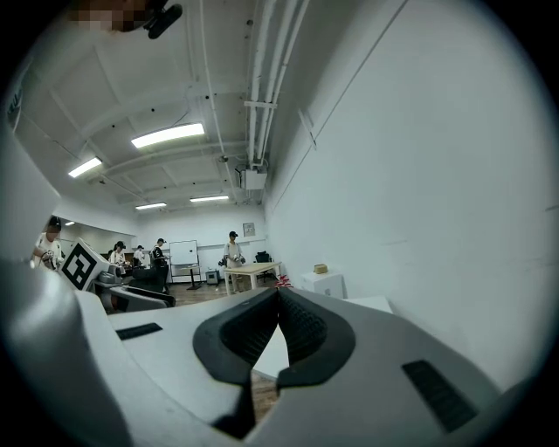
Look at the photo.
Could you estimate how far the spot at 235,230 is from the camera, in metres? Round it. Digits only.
5.4
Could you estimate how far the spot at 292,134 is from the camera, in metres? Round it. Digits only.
1.8
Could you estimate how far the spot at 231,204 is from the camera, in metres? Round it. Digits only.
5.5
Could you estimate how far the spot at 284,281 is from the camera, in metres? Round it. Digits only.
2.4
